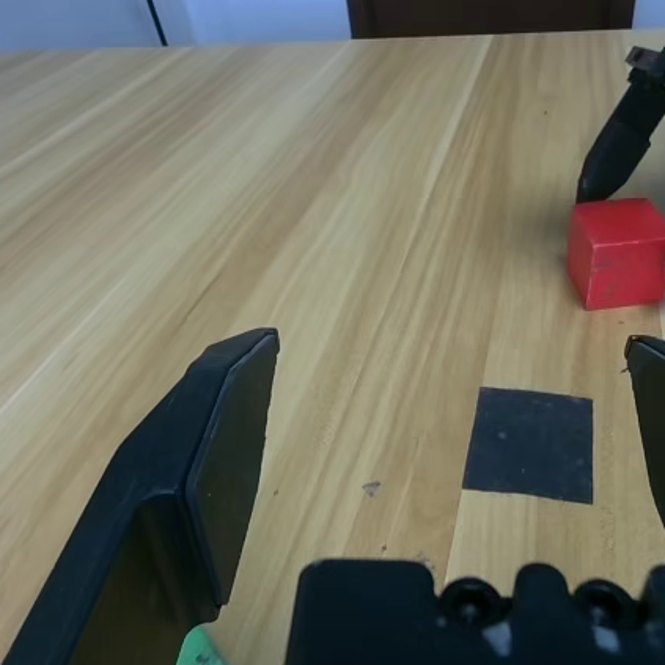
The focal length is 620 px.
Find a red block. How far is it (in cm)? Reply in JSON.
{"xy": [623, 244], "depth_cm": 29.0}
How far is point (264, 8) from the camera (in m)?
2.26
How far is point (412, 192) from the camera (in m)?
0.43
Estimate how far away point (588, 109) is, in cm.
51.6
